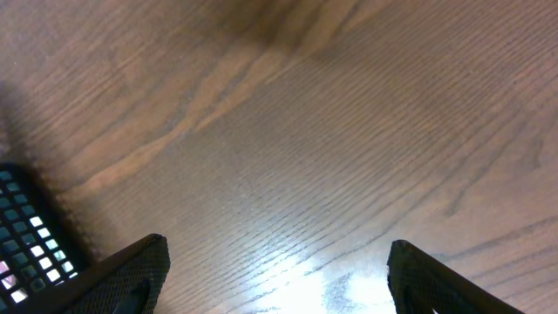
Give me the side offset to the black basket at (21, 235), measured from the fingertips. Use m. Use a full sentence. -> Measured sideways from the fingers, the position of the black basket at (21, 235) is 0.211 m to the left.
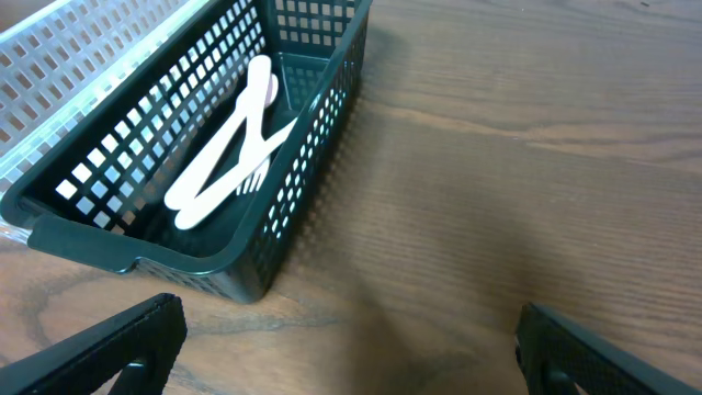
Give me the side offset to the green basket at (131, 255), measured from the fingertips. Use m. Use a full sentence. -> Measured sideways from the fingers, the position of the green basket at (131, 255) is 0.090 m to the left.
